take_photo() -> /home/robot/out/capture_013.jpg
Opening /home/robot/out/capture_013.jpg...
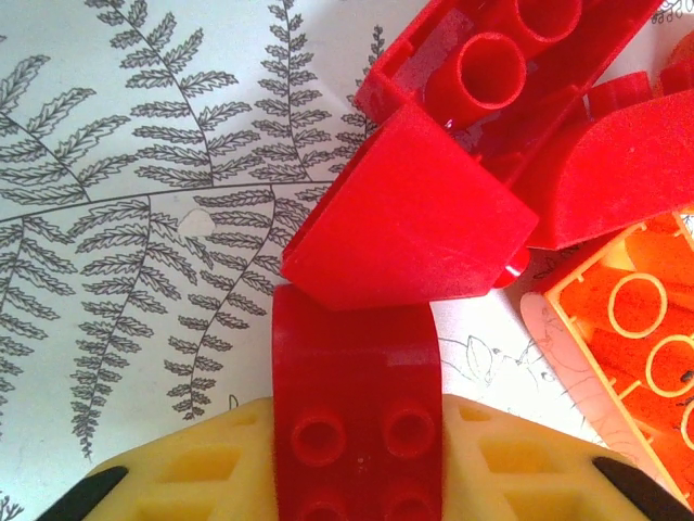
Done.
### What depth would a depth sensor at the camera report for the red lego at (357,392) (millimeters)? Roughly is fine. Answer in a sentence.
From the viewpoint of this photo, the red lego at (357,392) is 77 mm away.

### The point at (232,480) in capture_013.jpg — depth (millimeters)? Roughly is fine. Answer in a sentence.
The camera is separated from the point at (232,480) in capture_013.jpg by 60 mm.

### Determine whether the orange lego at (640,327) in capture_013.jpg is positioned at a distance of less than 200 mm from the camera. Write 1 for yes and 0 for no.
1

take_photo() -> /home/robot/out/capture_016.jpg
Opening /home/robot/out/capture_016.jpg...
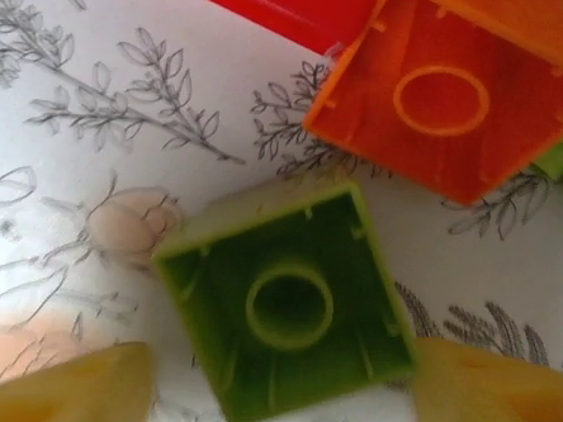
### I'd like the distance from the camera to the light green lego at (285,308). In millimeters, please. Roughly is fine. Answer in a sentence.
In this image, the depth of the light green lego at (285,308) is roughly 86 mm.

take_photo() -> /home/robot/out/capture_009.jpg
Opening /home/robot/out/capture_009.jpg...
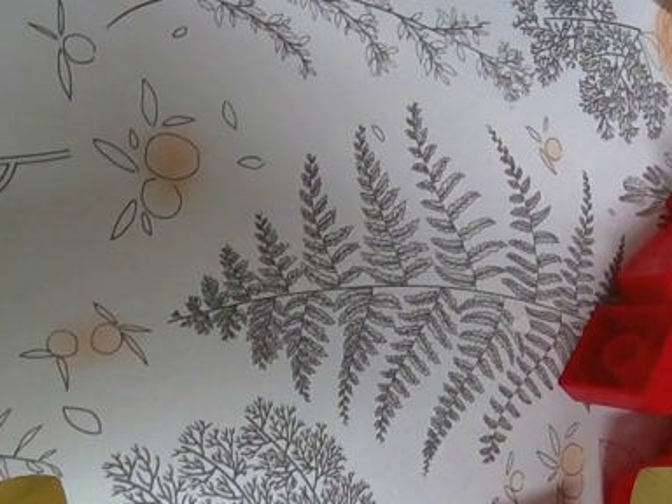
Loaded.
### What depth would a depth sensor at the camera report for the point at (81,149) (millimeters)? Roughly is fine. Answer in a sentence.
The point at (81,149) lies at roughly 147 mm from the camera.

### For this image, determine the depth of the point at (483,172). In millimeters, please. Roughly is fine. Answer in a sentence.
The point at (483,172) appears at a camera distance of 205 mm.

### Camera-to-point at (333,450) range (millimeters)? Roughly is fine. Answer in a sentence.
The point at (333,450) has a depth from the camera of 174 mm.

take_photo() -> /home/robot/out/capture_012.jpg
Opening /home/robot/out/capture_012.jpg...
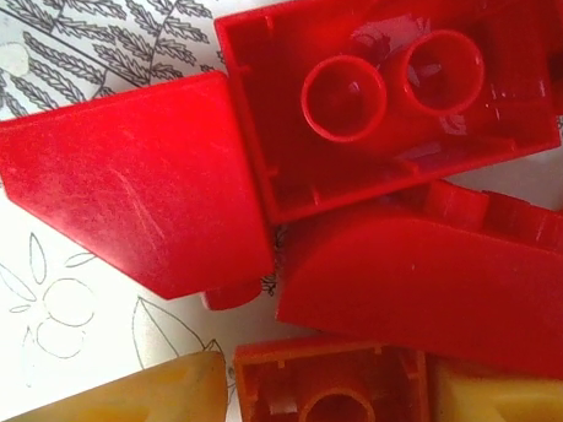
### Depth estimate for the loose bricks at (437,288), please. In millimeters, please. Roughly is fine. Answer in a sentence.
The loose bricks at (437,288) lie at roughly 68 mm from the camera.

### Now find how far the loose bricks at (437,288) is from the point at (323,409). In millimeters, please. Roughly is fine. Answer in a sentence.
As the crow flies, the point at (323,409) to the loose bricks at (437,288) is 35 mm.

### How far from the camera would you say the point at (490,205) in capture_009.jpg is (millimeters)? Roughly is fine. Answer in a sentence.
The distance from the camera to the point at (490,205) in capture_009.jpg is 206 mm.

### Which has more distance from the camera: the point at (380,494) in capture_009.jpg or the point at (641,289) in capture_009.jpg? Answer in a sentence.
Given the point at (641,289) in capture_009.jpg and the point at (380,494) in capture_009.jpg, the farther one from the lens is the point at (641,289) in capture_009.jpg.

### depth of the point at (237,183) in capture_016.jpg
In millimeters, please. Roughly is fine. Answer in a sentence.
Seen from the camera, the point at (237,183) in capture_016.jpg lies at a depth of 93 mm.

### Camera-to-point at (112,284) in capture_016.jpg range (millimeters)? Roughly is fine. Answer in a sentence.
Looking through the camera, the point at (112,284) in capture_016.jpg is about 98 mm away.

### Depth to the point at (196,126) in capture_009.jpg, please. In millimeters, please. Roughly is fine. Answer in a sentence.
The point at (196,126) in capture_009.jpg has a depth from the camera of 160 mm.

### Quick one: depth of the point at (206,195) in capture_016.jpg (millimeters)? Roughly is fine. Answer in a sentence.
The point at (206,195) in capture_016.jpg has a depth from the camera of 94 mm.

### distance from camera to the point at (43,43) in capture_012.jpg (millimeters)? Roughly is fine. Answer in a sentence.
The z-distance from the camera to the point at (43,43) in capture_012.jpg is 91 mm.

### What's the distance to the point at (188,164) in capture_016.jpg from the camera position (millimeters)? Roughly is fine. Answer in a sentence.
The z-distance from the camera to the point at (188,164) in capture_016.jpg is 92 mm.

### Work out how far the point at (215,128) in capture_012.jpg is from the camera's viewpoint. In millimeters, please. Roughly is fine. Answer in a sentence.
The distance between the lens and the point at (215,128) in capture_012.jpg is 63 mm.

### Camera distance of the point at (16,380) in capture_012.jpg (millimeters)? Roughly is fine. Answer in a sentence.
Along the camera's viewing axis, the point at (16,380) in capture_012.jpg is 104 mm out.

